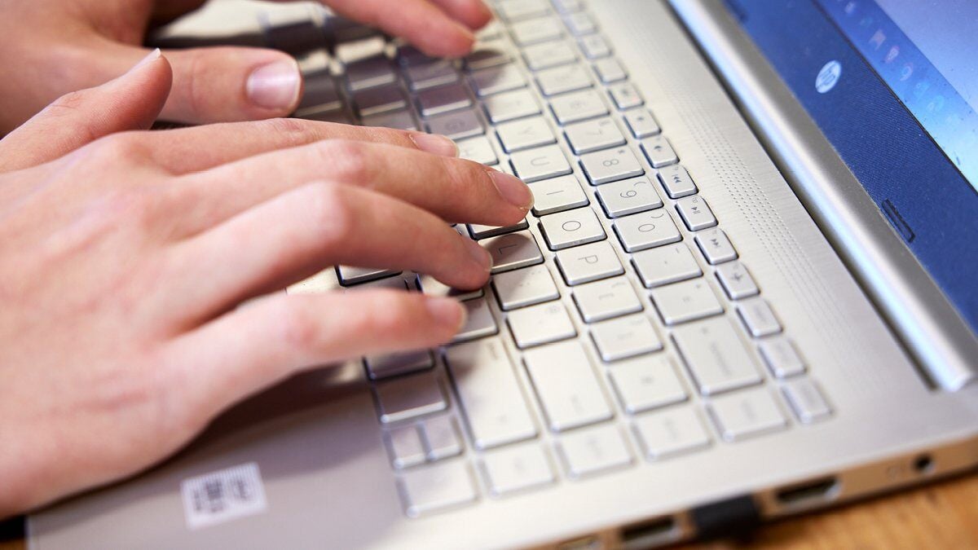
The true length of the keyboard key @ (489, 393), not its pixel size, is 4.0 centimetres.
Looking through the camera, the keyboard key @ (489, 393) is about 46.2 centimetres away.
